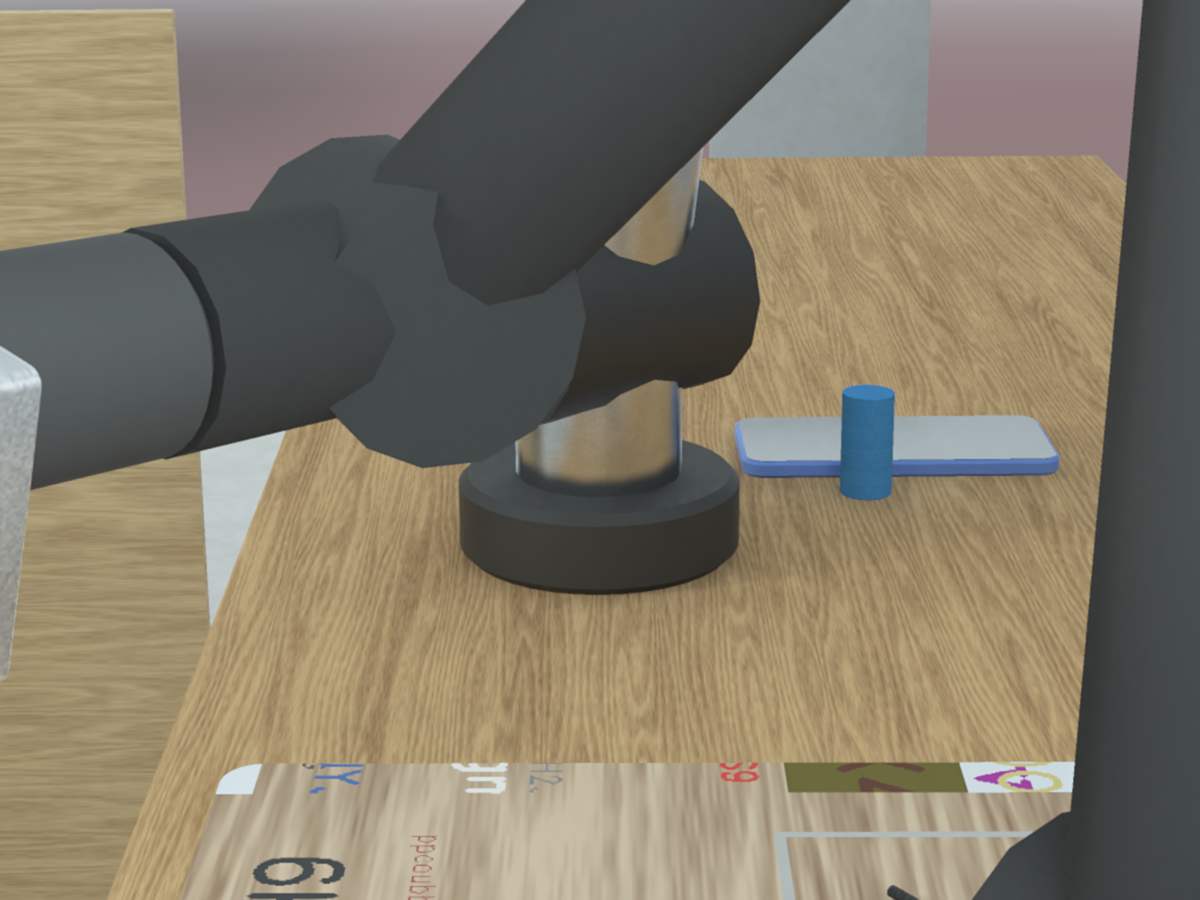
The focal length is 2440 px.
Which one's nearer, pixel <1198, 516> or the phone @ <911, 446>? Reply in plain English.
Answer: In the depth comparison of pixel <1198, 516> and the phone @ <911, 446>, the closer one is pixel <1198, 516>.
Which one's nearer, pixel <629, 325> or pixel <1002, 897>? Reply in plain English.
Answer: In the depth comparison of pixel <629, 325> and pixel <1002, 897>, the closer one is pixel <1002, 897>.
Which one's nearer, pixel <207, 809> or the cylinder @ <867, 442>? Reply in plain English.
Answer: In the depth comparison of pixel <207, 809> and the cylinder @ <867, 442>, the closer one is pixel <207, 809>.
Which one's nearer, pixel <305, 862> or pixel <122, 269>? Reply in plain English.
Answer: In the depth comparison of pixel <305, 862> and pixel <122, 269>, the closer one is pixel <122, 269>.
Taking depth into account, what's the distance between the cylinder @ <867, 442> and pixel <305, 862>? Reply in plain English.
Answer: The distance of the cylinder @ <867, 442> from pixel <305, 862> is about 0.410 m.
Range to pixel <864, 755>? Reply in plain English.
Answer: Along the camera's viewing axis, pixel <864, 755> is 0.850 m out.
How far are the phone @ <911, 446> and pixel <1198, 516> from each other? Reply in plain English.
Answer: A string stretched from the phone @ <911, 446> to pixel <1198, 516> would measure 0.734 m.
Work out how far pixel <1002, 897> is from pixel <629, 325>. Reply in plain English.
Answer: The vector from pixel <1002, 897> to pixel <629, 325> has a length of 0.510 m.
